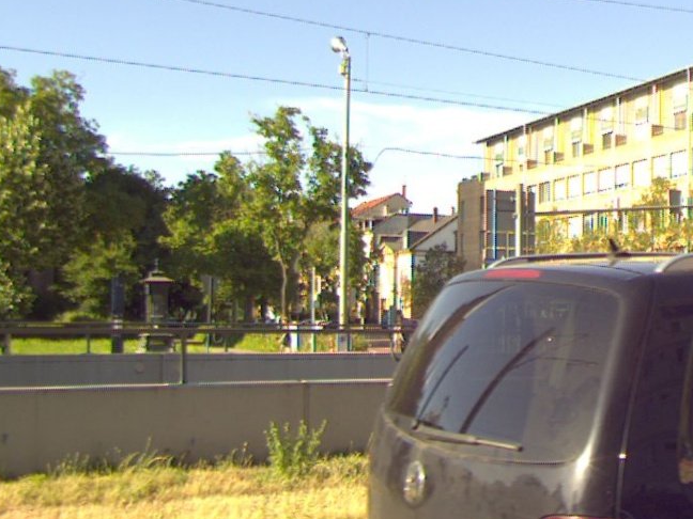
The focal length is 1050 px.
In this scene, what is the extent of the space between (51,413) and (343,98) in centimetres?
3582

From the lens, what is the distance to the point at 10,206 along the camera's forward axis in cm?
3282

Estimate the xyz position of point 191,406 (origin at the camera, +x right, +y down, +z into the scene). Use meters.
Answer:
(-1.24, 1.19, 9.29)

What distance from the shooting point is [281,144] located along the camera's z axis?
59328 millimetres

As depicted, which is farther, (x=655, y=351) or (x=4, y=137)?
(x=4, y=137)

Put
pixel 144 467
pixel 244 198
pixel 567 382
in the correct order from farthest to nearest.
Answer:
pixel 244 198, pixel 144 467, pixel 567 382

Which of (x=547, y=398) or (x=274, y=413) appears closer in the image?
(x=547, y=398)

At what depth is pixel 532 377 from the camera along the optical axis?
286 centimetres

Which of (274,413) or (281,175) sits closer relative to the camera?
(274,413)

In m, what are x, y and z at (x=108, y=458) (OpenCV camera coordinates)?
(-1.84, 1.55, 9.08)

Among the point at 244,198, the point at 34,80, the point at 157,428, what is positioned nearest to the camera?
the point at 157,428

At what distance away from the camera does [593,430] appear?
8.02ft

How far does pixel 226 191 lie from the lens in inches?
2593

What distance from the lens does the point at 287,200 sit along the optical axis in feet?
186

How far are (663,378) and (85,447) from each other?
283 inches

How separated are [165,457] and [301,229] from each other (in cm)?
4966

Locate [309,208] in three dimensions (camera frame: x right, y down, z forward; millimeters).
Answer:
(-1708, -2550, 57515)

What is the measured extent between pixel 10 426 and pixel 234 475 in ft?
6.12

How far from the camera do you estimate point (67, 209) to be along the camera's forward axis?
33.0 m

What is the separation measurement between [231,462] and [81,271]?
250 ft

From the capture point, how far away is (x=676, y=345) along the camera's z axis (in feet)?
8.65

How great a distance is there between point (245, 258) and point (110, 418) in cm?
5811

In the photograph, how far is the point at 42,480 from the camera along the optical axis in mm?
8068
